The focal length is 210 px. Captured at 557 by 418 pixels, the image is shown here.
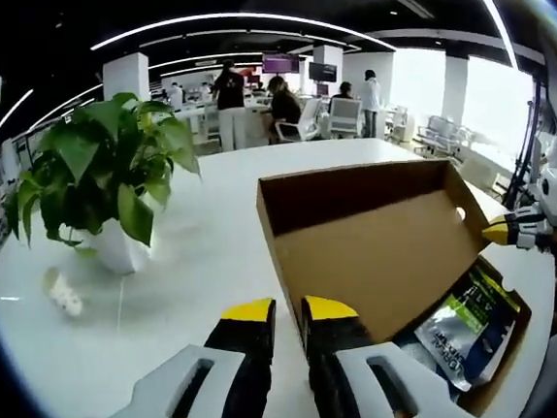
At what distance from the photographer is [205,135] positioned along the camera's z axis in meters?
2.768

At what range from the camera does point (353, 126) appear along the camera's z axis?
9.150 feet

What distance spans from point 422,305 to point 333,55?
7328mm

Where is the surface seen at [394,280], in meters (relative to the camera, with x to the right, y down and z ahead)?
(0.106, 0.067, 0.159)

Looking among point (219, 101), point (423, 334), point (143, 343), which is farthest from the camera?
point (219, 101)

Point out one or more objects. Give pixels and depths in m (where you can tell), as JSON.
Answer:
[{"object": "white pot", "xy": [118, 253], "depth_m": 0.265}, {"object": "raised lid", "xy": [376, 243], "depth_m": 0.178}, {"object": "leafy plant", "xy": [99, 171]}, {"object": "box", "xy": [508, 350]}, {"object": "broad white worktop", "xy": [215, 258], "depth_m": 0.342}]

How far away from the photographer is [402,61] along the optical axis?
3.653 meters

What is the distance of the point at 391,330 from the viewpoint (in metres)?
0.134

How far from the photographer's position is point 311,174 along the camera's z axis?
0.162 m

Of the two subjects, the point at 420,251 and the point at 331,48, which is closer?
the point at 420,251

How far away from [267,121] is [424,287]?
293.5 centimetres

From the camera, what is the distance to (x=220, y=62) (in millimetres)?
5137

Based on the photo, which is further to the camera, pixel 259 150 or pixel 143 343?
pixel 259 150

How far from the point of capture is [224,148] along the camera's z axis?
2656 millimetres

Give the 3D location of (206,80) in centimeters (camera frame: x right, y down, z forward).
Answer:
(-231.8, -397.7, 521.2)

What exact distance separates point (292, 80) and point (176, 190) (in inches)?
175.03

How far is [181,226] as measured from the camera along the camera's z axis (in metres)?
0.419

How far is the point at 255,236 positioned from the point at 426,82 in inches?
221.70
